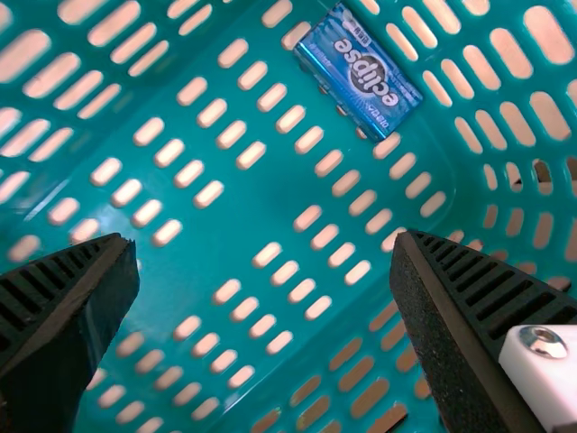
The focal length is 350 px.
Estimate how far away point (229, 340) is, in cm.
25.0
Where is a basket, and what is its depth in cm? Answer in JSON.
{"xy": [167, 124], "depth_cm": 22.6}
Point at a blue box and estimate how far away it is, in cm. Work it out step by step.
Position in the image: (352, 67)
Edges: (316, 25), (399, 122)
Apparent span = sqrt((399 - 316)^2 + (122 - 25)^2) = 128 px
Actual span: about 7.7 cm
Depth = focal length * actual span / apparent span = 350 * 7.7 / 128 = 21.1 cm
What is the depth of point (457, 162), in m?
0.24
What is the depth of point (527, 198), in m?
0.19
